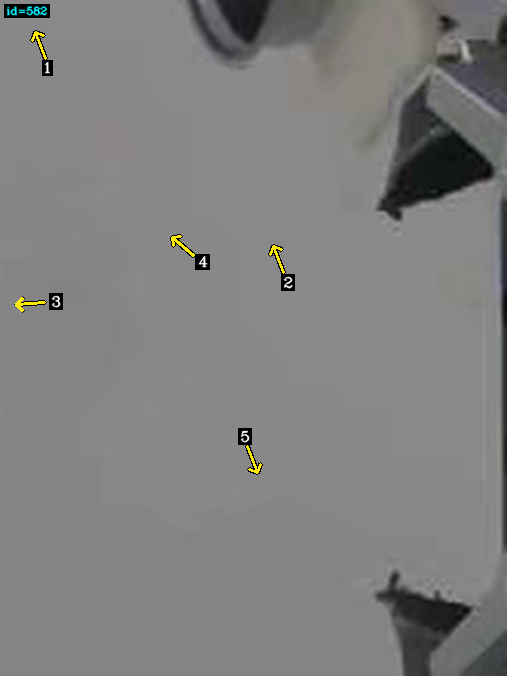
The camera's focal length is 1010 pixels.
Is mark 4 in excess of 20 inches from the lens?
yes
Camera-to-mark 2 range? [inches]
26.3 inches
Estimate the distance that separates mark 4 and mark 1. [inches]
6.2 inches
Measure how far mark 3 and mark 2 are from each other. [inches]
6.7 inches
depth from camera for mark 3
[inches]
24.6 inches
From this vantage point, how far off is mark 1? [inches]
25.8 inches
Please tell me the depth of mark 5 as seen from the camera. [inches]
25.2 inches
